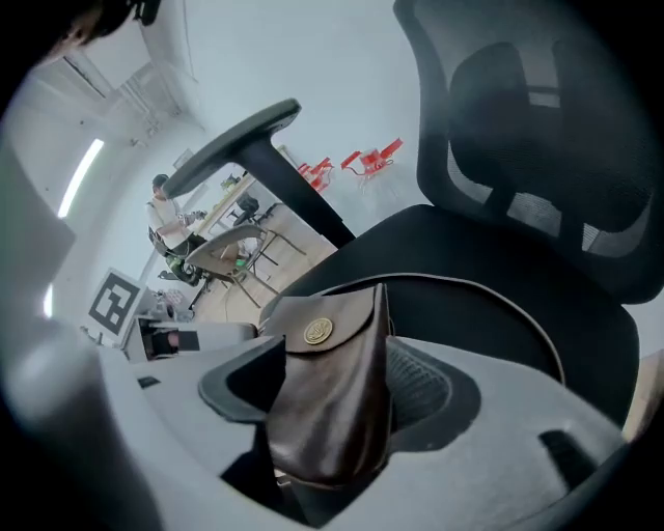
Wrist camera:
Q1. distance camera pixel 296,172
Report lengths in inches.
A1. 10 inches

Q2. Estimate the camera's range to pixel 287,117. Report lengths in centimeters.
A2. 18 centimeters

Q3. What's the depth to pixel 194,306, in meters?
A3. 2.93 meters

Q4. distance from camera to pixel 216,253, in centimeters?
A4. 75 centimeters

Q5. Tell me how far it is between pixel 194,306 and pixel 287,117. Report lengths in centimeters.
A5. 447 centimeters

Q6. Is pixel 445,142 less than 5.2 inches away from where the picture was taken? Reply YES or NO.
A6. NO

